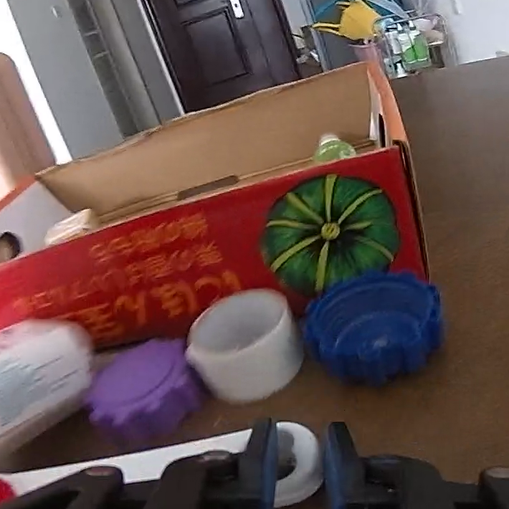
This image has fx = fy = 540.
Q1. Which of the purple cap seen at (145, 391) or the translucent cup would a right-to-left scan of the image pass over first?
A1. The translucent cup.

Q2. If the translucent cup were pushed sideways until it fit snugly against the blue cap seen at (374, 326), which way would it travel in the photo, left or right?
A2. Right.

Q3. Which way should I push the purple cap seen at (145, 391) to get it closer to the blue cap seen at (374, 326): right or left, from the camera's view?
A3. Right.

